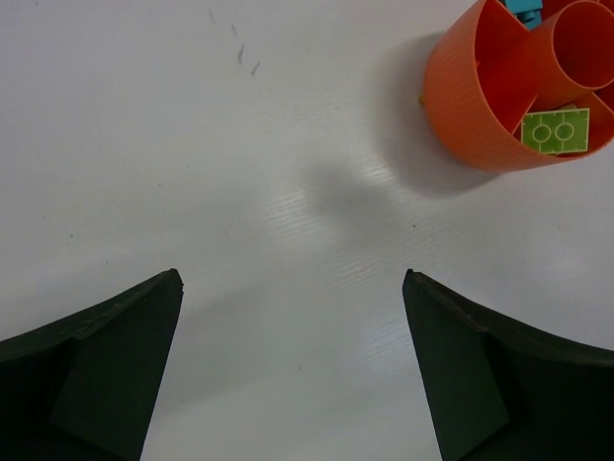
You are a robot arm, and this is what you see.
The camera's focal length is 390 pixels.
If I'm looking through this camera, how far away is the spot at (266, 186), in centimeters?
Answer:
33.3 centimeters
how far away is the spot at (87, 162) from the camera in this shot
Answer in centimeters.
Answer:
30.4 centimeters
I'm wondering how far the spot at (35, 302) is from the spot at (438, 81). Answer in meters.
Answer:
0.361 meters
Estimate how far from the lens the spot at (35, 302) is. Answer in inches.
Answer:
11.5 inches
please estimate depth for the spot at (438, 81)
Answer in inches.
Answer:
12.4 inches
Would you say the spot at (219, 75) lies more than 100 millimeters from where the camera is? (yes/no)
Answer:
Yes
